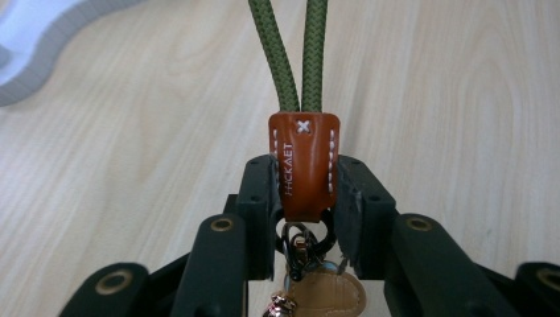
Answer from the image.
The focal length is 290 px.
sensor-to-point at [167, 20] distance - 21 centimetres
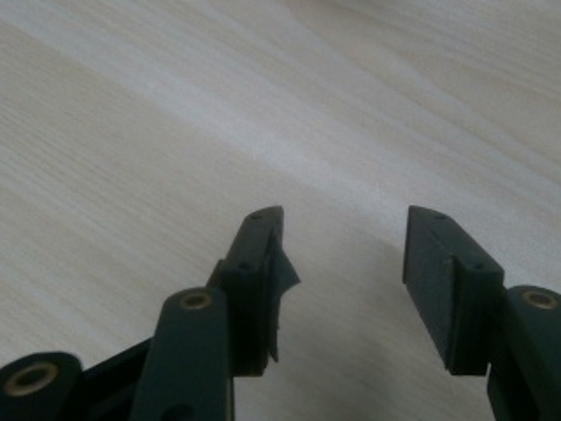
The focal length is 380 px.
sensor-to-point at [489, 248] distance - 13 centimetres
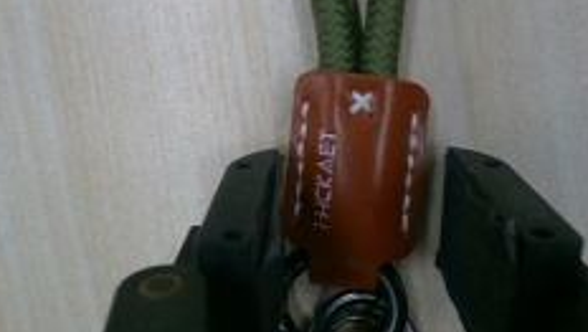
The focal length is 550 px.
sensor-to-point at [140, 264] distance - 12 centimetres
